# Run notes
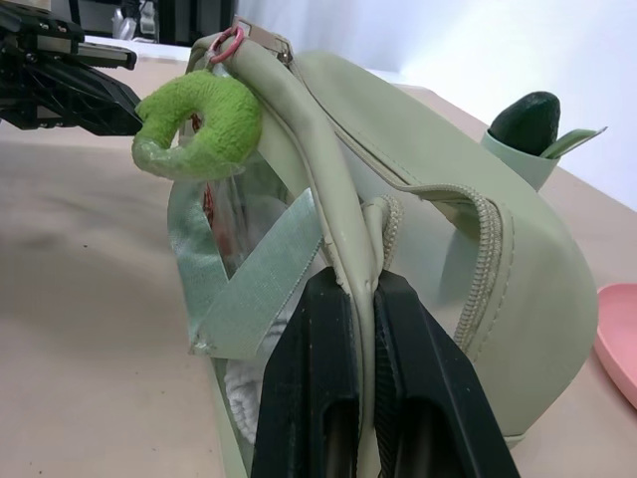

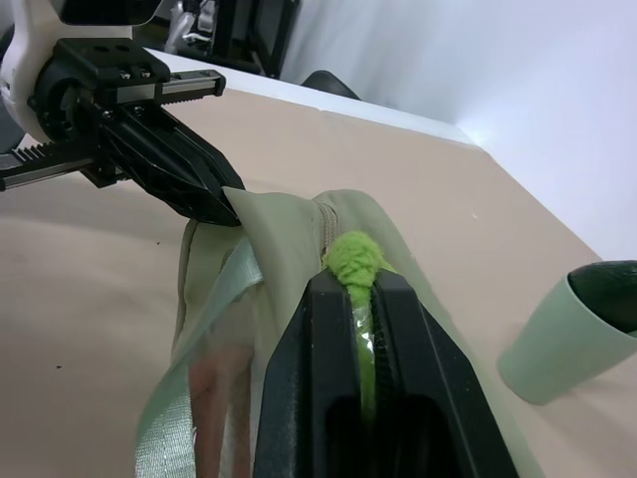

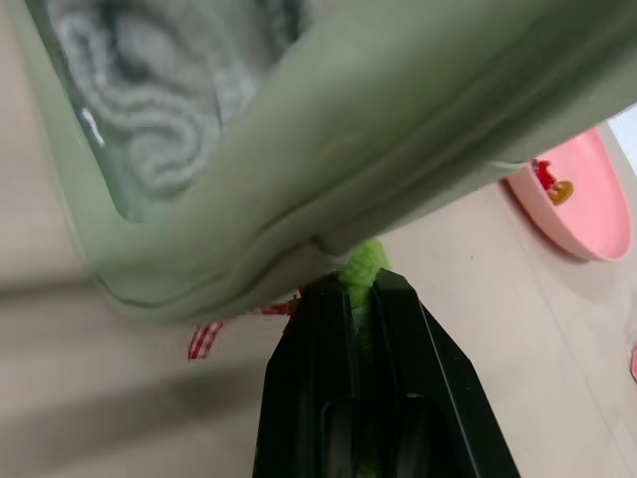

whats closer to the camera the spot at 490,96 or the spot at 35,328 the spot at 490,96
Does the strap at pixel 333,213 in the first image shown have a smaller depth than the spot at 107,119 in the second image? yes
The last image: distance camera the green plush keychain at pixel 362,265 0.079 meters
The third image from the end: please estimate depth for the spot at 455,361 0.066 meters
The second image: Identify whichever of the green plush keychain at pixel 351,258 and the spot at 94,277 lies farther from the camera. the spot at 94,277
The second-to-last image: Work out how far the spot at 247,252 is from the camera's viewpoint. 0.127 meters
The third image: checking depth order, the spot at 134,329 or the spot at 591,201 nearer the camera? the spot at 134,329
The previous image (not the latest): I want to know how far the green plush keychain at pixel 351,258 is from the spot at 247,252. 0.051 meters
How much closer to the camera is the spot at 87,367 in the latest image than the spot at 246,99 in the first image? 0.041 meters
